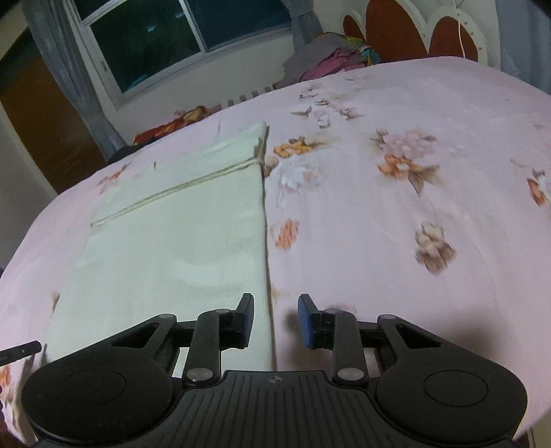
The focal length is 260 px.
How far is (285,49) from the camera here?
163.3cm

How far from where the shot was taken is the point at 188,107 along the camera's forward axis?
1847 mm

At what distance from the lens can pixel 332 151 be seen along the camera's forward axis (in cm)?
37.2

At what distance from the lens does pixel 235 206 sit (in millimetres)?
349

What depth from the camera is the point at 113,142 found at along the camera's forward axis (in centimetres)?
175.2

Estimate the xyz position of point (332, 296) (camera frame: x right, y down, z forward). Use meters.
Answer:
(0.049, 0.050, 0.220)

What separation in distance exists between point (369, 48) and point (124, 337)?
5.591ft

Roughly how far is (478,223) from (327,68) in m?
1.406

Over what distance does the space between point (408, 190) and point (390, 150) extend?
9.4 centimetres

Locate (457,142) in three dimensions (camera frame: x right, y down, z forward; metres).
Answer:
(0.275, -0.147, 0.299)

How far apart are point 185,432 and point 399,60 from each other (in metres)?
1.635

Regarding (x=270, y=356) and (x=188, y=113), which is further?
(x=188, y=113)

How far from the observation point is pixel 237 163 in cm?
43.1

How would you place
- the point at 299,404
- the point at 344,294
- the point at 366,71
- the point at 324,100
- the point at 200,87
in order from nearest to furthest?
the point at 299,404 → the point at 344,294 → the point at 324,100 → the point at 366,71 → the point at 200,87

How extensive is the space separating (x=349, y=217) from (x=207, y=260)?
6.71 inches

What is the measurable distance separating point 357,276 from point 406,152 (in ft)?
0.705

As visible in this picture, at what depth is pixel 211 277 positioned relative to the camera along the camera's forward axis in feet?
0.907

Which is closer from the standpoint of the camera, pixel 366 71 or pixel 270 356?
pixel 270 356

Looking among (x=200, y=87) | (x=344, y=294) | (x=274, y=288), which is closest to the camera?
(x=344, y=294)

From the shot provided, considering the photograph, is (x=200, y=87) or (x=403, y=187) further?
(x=200, y=87)

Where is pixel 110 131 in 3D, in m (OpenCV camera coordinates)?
(-1.409, -0.917, 1.702)

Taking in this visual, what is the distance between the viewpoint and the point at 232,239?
30.8 centimetres

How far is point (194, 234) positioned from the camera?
1.105ft
